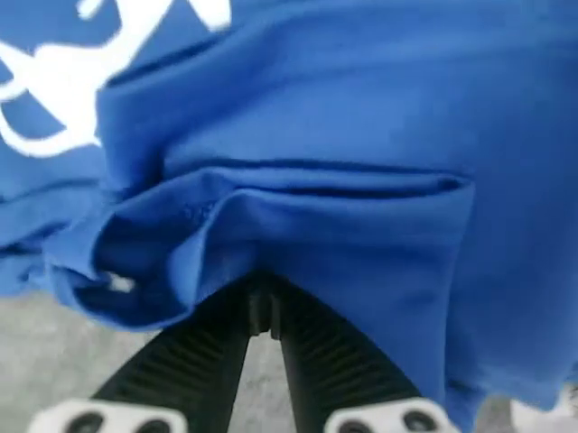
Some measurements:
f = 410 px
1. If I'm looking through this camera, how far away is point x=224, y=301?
About 11.3 cm
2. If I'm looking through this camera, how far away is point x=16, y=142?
About 10.8 cm
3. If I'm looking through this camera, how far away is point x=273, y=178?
About 10.3 cm
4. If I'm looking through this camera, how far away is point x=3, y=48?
About 9.4 cm
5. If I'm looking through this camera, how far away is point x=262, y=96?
About 9.4 cm
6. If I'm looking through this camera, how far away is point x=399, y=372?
About 8.9 cm
